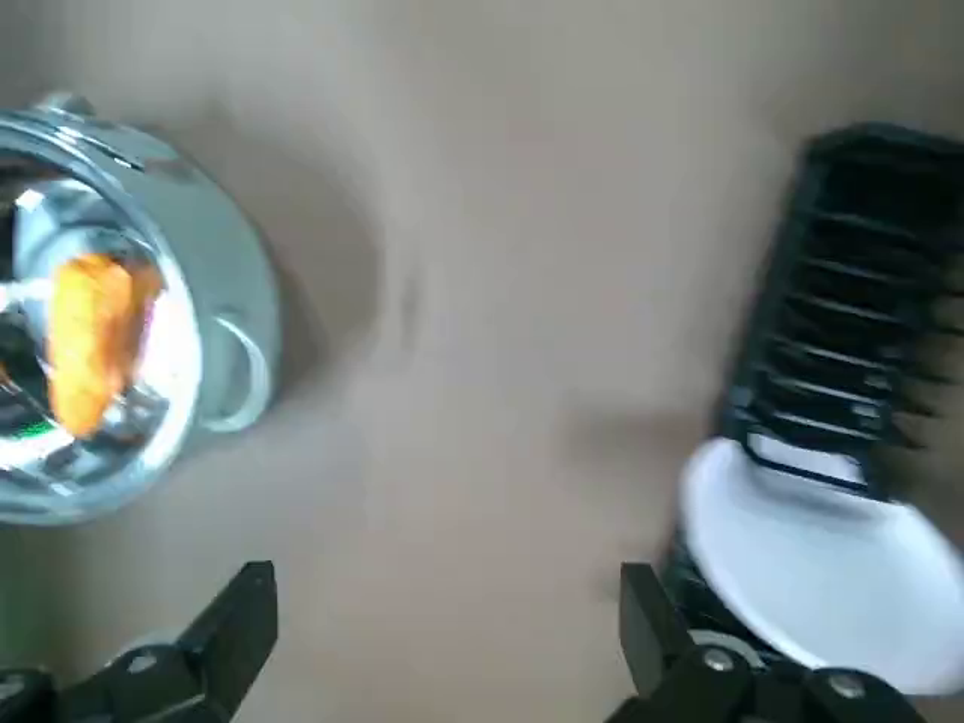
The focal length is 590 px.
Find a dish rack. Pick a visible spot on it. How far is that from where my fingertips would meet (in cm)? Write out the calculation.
Where the fingertips would meet: pixel (452, 568), depth ≈ 15.6 cm
Dish rack: pixel (854, 289), depth ≈ 40.0 cm
Ahead = object depth - fingertip depth = 40.0 - 15.6 = 24.4 cm
Right of the fingertips ≈ 26.5 cm
Down from the fingertips ≈ -10.6 cm
Total distance = sqrt(ahead^2 + right^2 + down^2) = sqrt(24.4^2 + 26.5^2 + (-10.6)^2) = 37.5 cm
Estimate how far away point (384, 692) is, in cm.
54.8
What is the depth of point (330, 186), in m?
0.446
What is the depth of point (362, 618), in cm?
53.1
